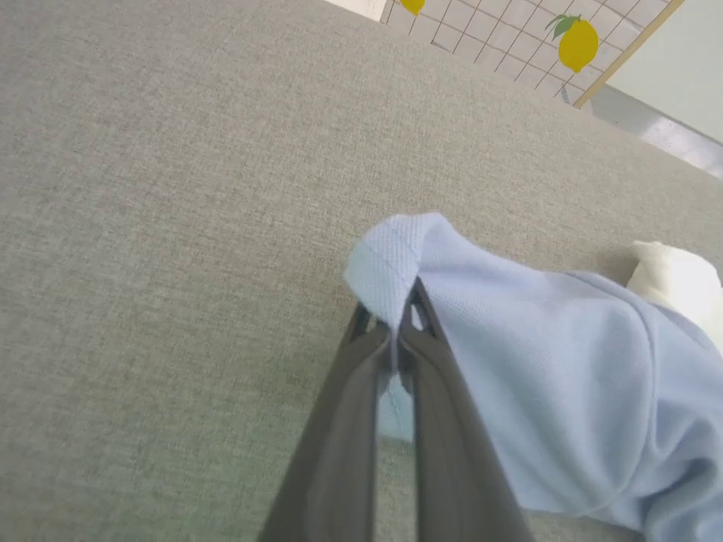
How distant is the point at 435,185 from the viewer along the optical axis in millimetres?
198

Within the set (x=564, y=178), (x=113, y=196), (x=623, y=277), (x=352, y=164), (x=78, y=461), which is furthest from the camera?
(x=564, y=178)

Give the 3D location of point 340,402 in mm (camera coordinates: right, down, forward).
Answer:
(-3, 23, 65)

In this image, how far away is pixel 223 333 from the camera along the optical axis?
0.142 m

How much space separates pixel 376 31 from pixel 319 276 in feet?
0.631

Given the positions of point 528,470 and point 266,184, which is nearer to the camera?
point 528,470

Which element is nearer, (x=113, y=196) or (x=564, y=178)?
(x=113, y=196)

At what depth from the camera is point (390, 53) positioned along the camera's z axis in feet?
0.786

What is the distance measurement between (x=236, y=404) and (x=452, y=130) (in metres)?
0.189

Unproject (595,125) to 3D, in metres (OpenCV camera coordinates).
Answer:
(0.188, -0.117, 0.278)

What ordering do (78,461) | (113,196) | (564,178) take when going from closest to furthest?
(78,461)
(113,196)
(564,178)

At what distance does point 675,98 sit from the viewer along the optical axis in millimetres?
882

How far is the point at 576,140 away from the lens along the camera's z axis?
258mm

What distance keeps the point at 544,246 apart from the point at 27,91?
0.869ft

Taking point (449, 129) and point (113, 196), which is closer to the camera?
point (113, 196)

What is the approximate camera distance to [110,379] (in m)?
0.128

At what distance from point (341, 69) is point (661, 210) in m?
0.245

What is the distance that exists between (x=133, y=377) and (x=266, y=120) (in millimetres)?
130

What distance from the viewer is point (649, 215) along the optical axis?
9.51 inches

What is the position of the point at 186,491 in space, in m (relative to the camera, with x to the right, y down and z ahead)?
(-0.056, 0.072, 0.122)

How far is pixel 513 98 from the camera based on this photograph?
10.19 inches

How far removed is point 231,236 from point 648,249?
0.217 meters

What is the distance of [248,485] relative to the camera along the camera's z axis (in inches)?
5.00
